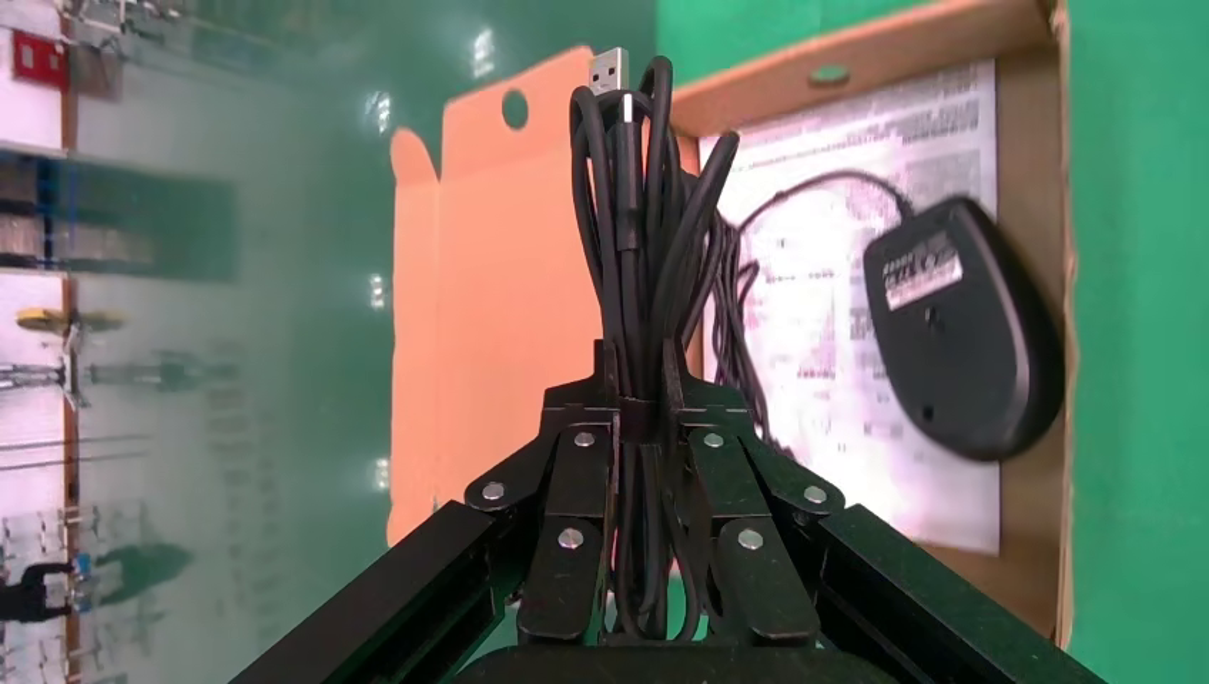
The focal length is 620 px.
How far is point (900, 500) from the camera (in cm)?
27.8
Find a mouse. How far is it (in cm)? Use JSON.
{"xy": [958, 328], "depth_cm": 24.7}
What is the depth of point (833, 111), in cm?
29.4
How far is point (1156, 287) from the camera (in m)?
0.218
